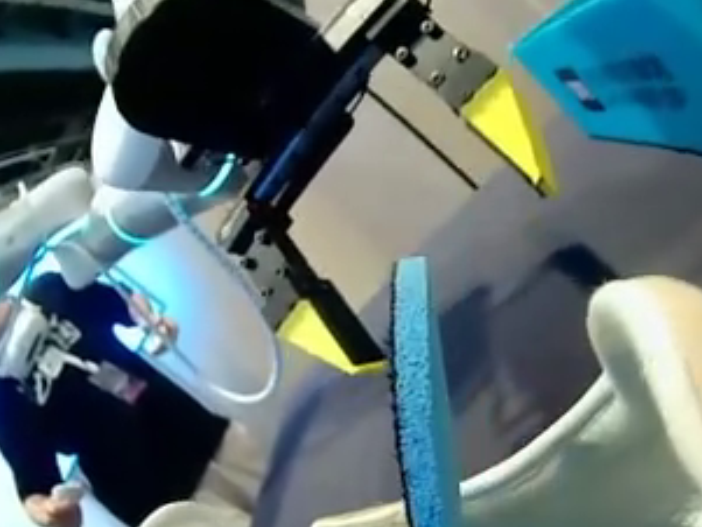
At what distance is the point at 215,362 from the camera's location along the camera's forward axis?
1905 mm

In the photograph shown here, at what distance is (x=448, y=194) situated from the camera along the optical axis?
1572 mm

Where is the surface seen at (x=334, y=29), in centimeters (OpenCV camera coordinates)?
(-1.1, -9.4, 18.2)

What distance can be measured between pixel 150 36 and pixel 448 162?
1.445 m

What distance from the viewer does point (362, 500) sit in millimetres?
368

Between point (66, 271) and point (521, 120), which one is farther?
point (66, 271)

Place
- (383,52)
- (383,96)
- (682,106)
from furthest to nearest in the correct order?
1. (383,96)
2. (682,106)
3. (383,52)

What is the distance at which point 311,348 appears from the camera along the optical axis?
18.0cm

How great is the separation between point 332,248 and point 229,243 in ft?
5.335

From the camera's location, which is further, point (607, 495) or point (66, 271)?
point (66, 271)

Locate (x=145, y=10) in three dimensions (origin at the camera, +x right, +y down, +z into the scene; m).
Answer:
(-0.077, -0.093, 0.149)

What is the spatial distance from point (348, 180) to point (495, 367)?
54.24 inches

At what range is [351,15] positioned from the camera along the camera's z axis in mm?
177

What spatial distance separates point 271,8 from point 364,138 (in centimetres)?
143.0

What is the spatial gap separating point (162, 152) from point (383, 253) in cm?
145.8

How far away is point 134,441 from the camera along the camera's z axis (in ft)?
3.342

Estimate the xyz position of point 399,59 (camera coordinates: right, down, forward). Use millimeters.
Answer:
(15, -76, 171)

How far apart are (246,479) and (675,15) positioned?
46.46 inches

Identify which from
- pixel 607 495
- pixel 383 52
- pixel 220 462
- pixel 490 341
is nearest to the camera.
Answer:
pixel 607 495

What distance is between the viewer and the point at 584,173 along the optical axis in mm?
459

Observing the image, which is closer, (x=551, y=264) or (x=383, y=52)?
(x=383, y=52)

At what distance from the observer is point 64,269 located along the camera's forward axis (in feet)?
2.076

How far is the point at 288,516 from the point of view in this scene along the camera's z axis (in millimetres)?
485
